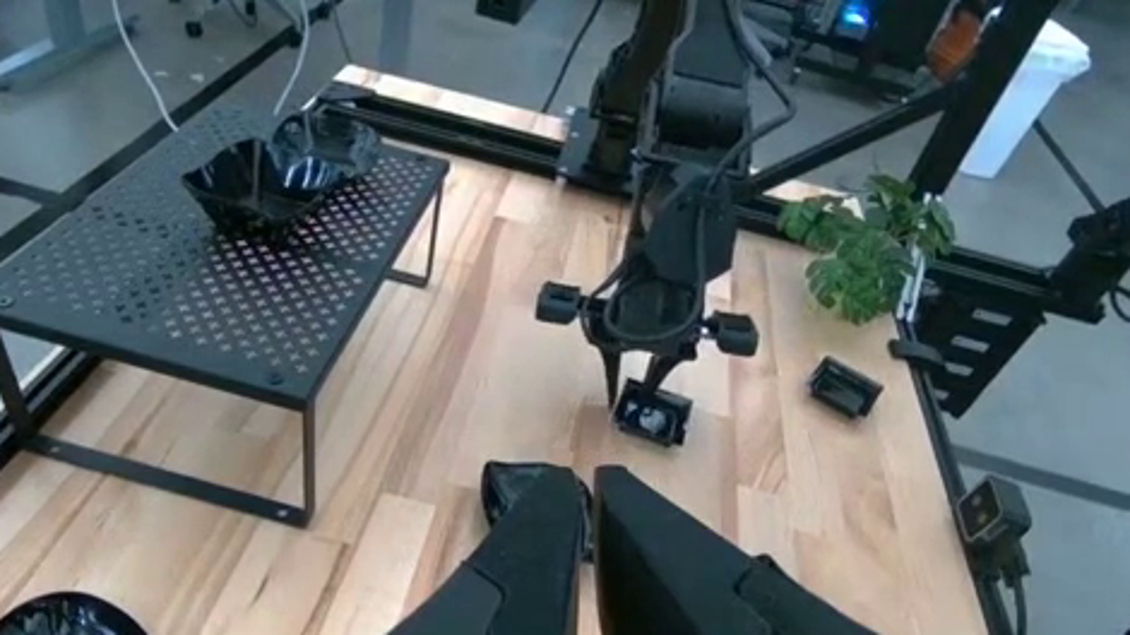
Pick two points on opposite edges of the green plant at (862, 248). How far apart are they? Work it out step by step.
Real size ≈ 16.8 cm
Edge pixels: (805, 273), (946, 212)
Size in pixels = √((946 - 805)² + (273 - 212)²) = 154 px
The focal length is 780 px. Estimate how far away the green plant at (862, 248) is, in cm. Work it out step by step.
Depth = focal length × real size / size in pixels = 780 × 16.8 / 154 = 85.1 cm
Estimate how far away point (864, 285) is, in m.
0.800
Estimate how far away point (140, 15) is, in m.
2.974
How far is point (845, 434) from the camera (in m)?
0.718
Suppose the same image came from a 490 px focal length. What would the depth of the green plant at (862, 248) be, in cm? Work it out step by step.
Depth = focal length × real size / size in pixels = 490 × 16.8 / 154 = 53.5 cm
